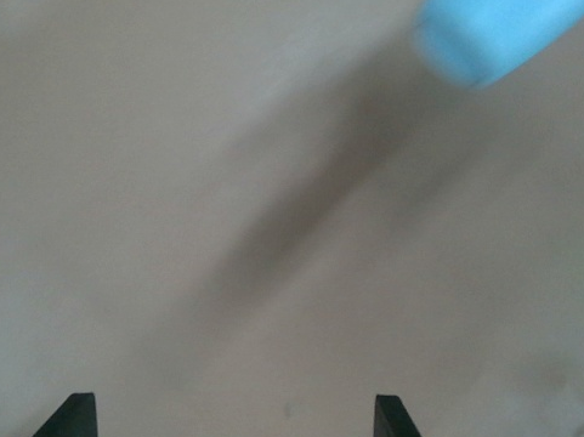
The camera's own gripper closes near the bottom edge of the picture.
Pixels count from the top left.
Question for the scene: gripper goes 9 cm ahead in its facing direction — is the light-blue cup at (499, 4) still beyond it? Return a boolean.
true
how do i move the hand so it points straight at the light-blue cup at (499, 4), left/right and up/down
Answer in centimetres. Count right and up as positive.
17.3, 21.5
